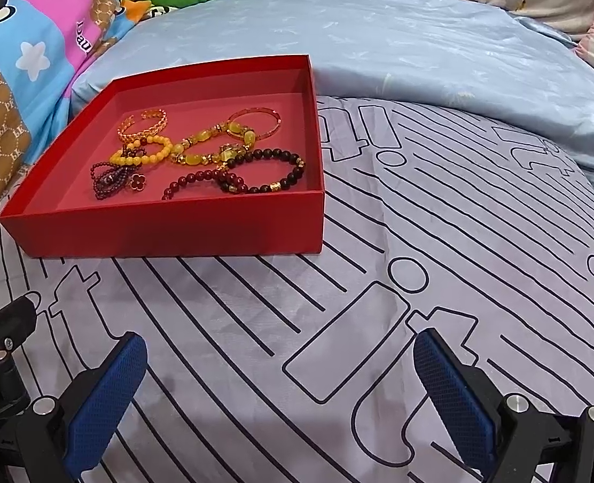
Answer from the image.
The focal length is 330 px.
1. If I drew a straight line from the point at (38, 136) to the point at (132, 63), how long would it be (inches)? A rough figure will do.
About 7 inches
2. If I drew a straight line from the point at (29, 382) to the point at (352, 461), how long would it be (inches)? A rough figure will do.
About 8 inches
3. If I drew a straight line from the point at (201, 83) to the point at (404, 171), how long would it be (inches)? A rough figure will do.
About 10 inches
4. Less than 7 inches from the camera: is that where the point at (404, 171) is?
No
